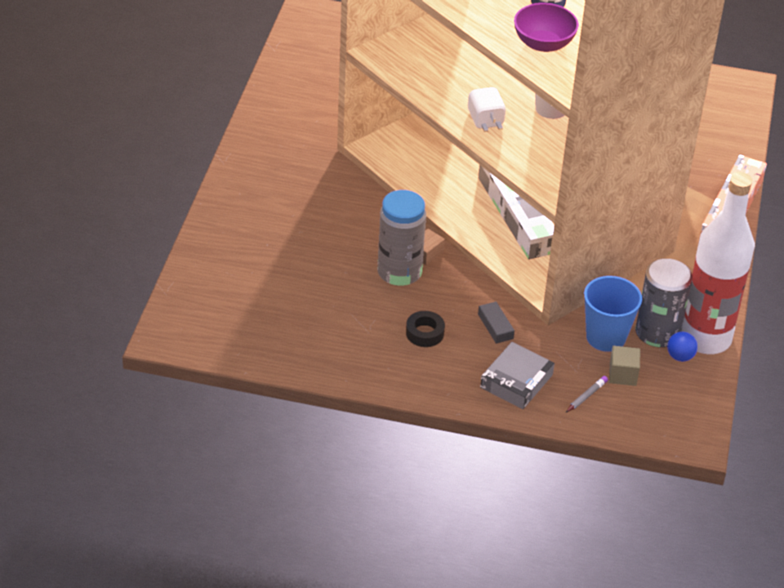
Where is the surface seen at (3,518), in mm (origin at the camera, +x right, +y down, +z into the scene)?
(-677, 393, 3313)

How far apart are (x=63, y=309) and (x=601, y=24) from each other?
5.279 feet

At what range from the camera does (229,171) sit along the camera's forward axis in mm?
2988

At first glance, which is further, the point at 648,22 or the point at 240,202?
the point at 240,202

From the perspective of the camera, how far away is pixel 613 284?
273.5 centimetres

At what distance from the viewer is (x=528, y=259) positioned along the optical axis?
111.97 inches

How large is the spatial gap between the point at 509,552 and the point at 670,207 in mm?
792

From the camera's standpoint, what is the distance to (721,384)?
270.3cm

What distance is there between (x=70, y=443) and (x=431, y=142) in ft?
3.023

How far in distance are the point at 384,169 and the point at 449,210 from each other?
13.6cm

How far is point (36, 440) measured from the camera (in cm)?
344.5

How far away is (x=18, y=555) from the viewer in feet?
10.688

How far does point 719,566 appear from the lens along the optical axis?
330.5cm

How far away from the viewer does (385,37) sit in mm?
2914

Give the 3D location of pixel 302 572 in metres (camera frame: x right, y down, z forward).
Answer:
(-0.153, 0.477, 3.258)

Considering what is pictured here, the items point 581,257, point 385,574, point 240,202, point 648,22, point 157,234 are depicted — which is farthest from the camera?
point 157,234

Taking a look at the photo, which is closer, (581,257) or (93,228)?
(581,257)
